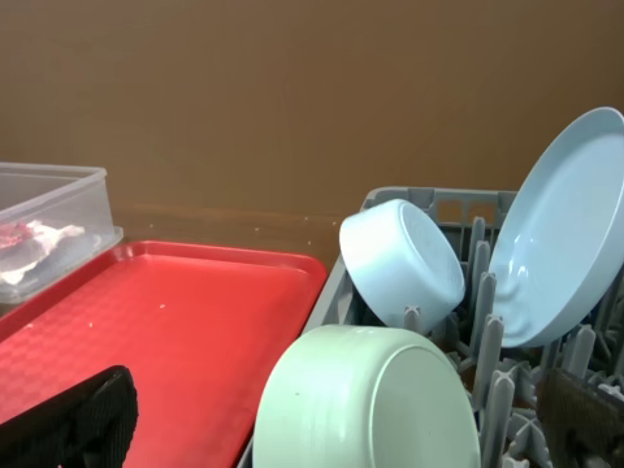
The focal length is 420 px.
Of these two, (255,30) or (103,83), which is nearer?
(255,30)

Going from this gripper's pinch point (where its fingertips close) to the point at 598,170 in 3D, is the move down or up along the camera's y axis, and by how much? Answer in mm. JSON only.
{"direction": "up", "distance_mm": 82}

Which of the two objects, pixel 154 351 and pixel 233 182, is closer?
pixel 154 351

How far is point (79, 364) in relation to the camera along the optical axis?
0.385 meters

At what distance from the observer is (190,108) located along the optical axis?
0.651 m

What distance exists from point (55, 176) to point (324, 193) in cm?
38.4

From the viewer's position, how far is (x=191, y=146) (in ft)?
2.219

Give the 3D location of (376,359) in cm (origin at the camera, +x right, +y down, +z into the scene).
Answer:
(2.7, 5.2, 17.5)

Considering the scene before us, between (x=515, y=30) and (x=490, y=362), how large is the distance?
0.410m

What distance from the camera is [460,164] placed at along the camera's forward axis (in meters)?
0.564

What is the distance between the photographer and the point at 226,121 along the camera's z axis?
0.642 meters

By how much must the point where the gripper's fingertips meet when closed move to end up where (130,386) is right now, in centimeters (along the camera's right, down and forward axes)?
(-4.6, -0.1, 0.1)

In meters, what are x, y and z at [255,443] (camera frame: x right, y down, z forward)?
(-0.023, 0.085, 0.173)

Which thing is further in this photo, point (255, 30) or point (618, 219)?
point (255, 30)

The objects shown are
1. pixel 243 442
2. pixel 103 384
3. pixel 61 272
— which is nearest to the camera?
pixel 103 384

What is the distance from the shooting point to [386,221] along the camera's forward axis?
312 mm

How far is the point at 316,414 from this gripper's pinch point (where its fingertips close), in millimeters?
79

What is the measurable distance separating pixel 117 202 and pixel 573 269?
715 millimetres

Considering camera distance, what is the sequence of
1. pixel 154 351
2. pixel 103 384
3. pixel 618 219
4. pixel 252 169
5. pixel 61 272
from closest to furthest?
pixel 103 384 < pixel 618 219 < pixel 154 351 < pixel 61 272 < pixel 252 169

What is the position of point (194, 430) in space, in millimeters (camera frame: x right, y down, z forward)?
(-85, 143, 311)

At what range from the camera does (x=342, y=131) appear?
1.952 ft

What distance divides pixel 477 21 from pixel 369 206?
271mm

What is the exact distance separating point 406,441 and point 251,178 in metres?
0.543

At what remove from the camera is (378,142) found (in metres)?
0.586

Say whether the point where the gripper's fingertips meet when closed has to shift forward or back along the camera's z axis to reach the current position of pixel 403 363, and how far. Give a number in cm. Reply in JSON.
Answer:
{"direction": "forward", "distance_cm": 8.8}

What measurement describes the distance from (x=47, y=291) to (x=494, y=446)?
1.535ft

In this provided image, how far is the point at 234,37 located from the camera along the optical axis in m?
0.588
